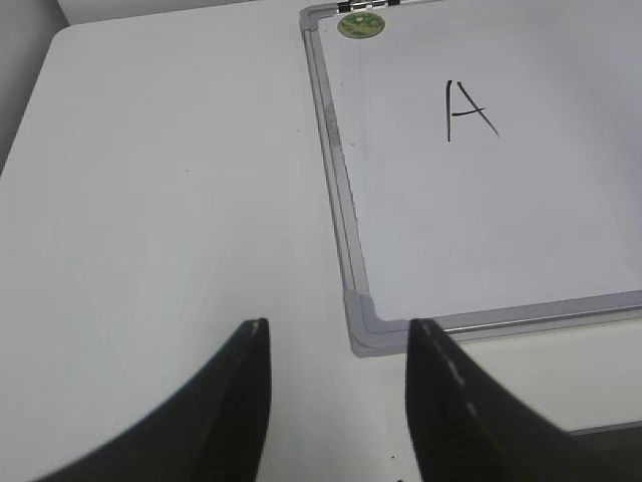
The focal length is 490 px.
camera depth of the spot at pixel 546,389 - 335mm.
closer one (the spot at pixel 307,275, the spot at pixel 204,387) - The spot at pixel 204,387.
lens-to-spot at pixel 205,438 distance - 72mm.
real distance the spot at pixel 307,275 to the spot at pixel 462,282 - 122mm.
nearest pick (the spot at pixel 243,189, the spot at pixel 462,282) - The spot at pixel 462,282.
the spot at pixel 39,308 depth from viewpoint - 399mm.
